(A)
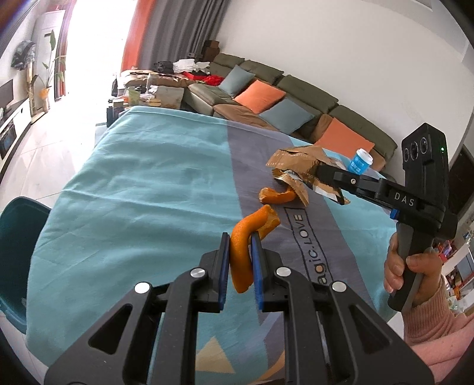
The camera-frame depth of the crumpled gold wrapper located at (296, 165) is 18.6 cm.
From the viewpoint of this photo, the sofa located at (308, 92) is 157.9 cm away.
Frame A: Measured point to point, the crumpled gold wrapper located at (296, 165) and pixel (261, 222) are 9.1 cm apart.
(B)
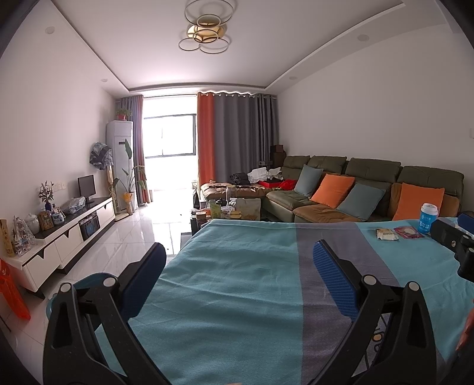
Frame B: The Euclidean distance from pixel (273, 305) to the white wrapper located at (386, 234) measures 29.6 cm.
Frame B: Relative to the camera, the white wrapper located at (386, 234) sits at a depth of 28.5 cm.
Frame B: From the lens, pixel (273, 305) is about 18.6 cm away.
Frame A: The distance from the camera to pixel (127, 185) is 17.3 cm.
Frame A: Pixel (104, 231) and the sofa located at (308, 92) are 197.2 cm apart.
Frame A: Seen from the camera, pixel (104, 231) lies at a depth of 12.5 cm.
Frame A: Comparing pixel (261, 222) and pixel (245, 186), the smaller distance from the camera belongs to pixel (261, 222).
